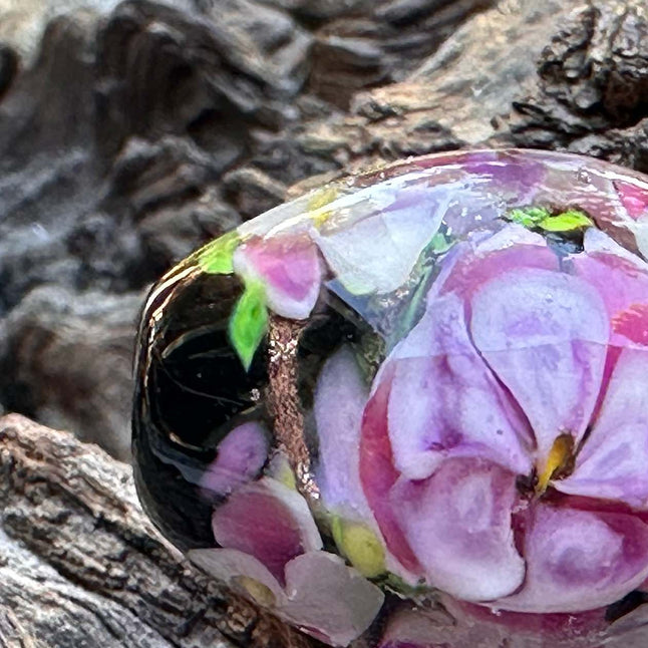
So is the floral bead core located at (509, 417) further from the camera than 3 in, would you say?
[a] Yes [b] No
b
